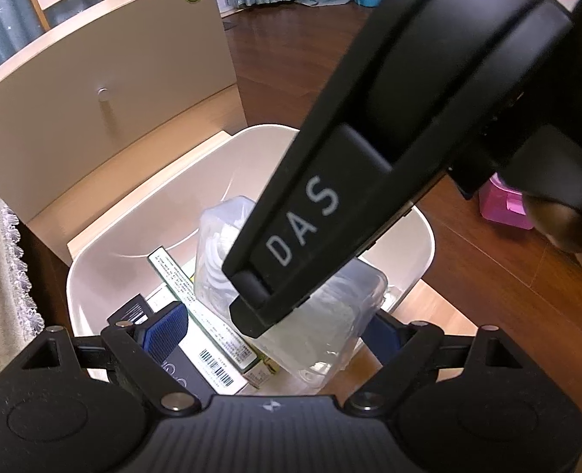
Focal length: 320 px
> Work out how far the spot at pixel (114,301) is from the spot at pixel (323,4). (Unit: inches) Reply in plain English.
They're about 79.4 inches apart.
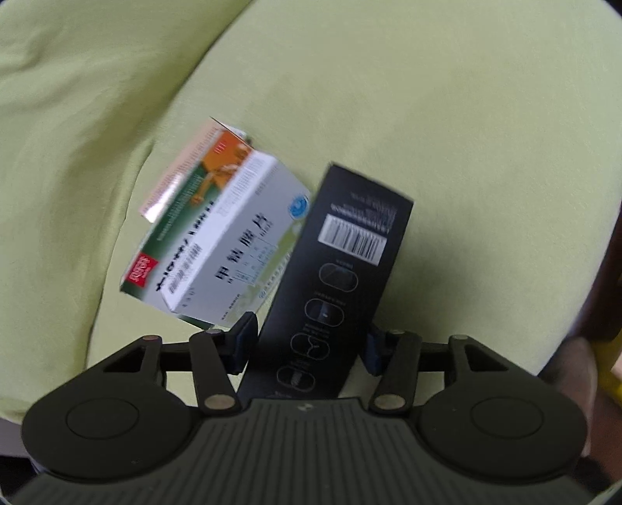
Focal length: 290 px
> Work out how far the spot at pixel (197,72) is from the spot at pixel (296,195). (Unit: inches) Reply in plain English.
They're about 17.6 inches apart.
